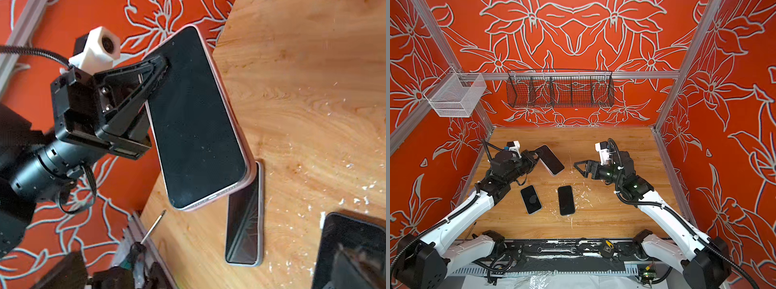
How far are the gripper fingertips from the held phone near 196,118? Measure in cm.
Around 13.8 cm.
